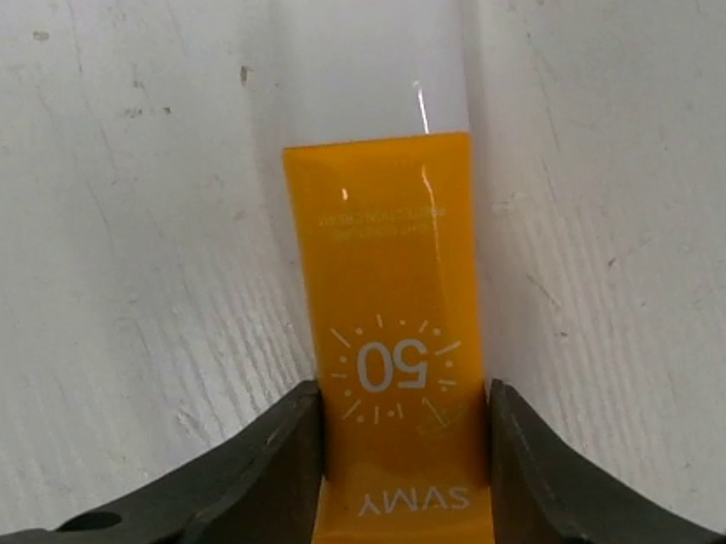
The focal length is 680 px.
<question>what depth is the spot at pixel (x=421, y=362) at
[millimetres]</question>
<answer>132 mm</answer>
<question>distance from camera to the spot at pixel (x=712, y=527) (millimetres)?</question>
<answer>143 mm</answer>
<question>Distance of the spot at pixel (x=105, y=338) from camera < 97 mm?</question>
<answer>nope</answer>
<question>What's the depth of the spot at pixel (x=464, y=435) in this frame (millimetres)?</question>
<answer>134 mm</answer>
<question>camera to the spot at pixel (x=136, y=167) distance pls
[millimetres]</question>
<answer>152 mm</answer>
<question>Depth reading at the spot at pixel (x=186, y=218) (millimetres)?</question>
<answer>151 mm</answer>
